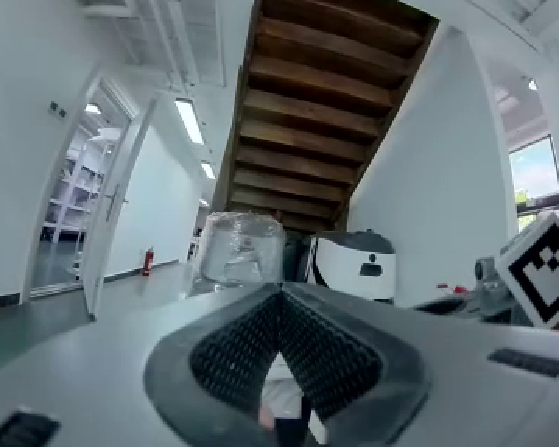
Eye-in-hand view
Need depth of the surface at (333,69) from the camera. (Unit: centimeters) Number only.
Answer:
144.7
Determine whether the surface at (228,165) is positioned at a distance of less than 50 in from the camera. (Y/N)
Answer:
N
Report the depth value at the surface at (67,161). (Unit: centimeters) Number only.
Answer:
347.0
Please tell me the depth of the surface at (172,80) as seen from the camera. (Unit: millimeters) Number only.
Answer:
1955
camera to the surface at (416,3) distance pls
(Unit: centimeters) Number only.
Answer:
86.0
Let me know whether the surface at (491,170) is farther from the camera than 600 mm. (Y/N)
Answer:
Y
